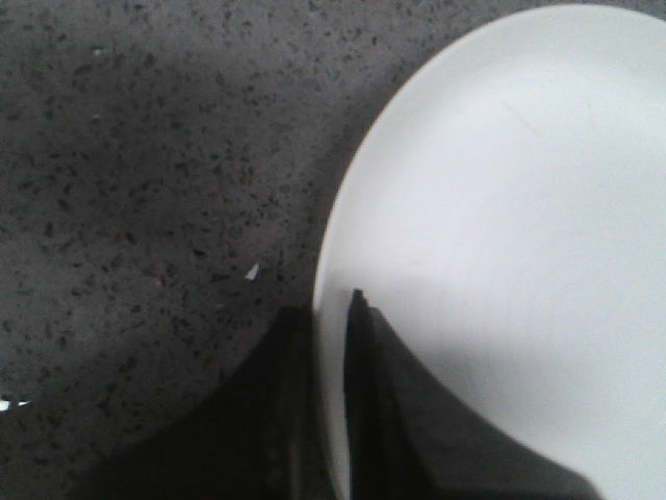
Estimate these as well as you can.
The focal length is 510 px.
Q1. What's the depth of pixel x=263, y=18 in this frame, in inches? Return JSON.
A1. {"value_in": 5.7}

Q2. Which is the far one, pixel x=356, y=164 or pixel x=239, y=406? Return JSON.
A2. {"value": "pixel x=356, y=164"}

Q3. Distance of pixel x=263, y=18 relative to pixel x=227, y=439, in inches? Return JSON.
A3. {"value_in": 4.6}

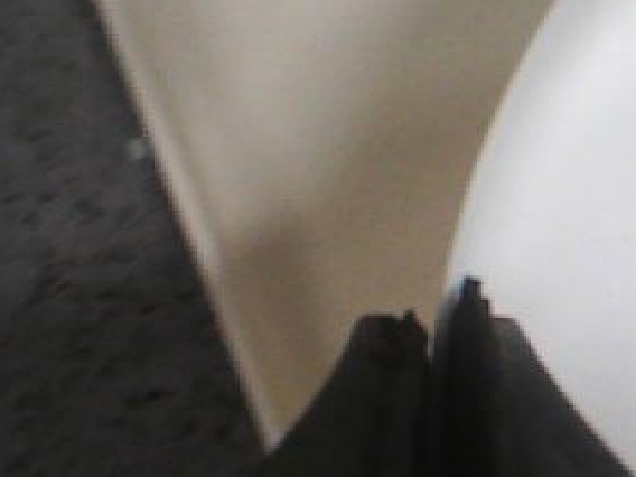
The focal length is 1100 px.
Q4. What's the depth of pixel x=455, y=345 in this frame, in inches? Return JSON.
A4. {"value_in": 4.8}

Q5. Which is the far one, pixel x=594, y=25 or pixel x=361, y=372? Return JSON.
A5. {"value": "pixel x=594, y=25"}

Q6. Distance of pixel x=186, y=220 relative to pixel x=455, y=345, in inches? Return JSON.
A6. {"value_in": 2.8}

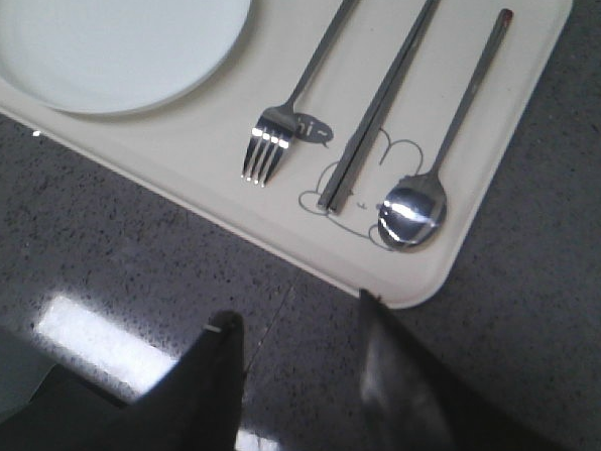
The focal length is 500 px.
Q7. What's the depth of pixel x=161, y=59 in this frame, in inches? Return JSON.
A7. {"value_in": 12.7}

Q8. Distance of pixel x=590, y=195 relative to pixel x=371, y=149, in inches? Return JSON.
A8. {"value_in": 5.3}

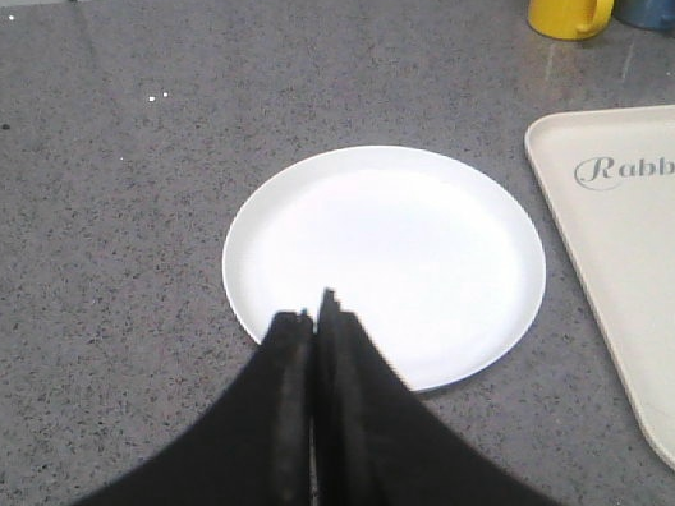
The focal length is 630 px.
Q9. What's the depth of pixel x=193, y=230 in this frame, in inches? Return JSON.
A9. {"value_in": 16.3}

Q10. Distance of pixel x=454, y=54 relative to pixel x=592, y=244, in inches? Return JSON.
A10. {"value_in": 9.1}

